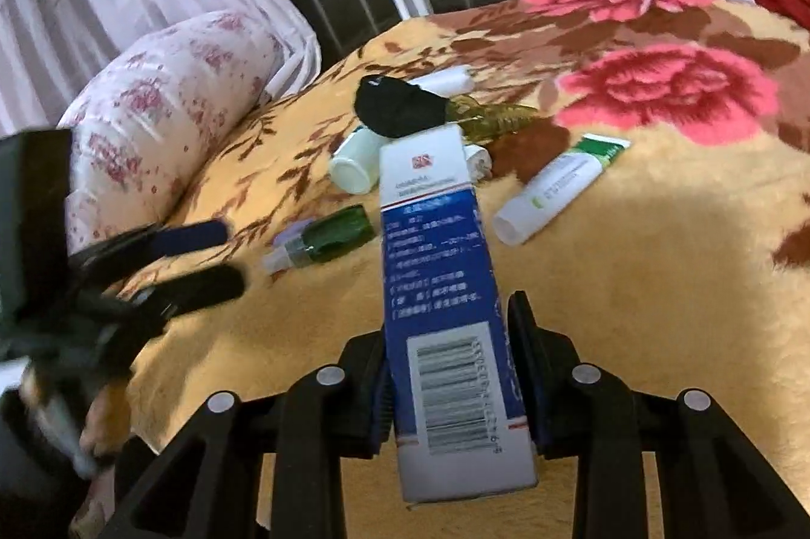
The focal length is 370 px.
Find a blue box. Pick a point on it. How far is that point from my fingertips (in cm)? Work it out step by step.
Where the fingertips would meet: pixel (463, 318), depth ≈ 12.9 cm
Blue box: pixel (451, 309), depth ≈ 8.8 cm
Forward = object depth - fingertip depth = 8.8 - 12.9 = -4.1 cm
Right of the fingertips ≈ -0.3 cm
Down from the fingertips ≈ -1.4 cm
Distance = √(forward² + right² + down²) = √((-4.1)² + (-0.3)² + (-1.4)²) = 4.3 cm
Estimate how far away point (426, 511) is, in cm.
9.7
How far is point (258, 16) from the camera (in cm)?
60.4
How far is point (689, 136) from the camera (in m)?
0.222
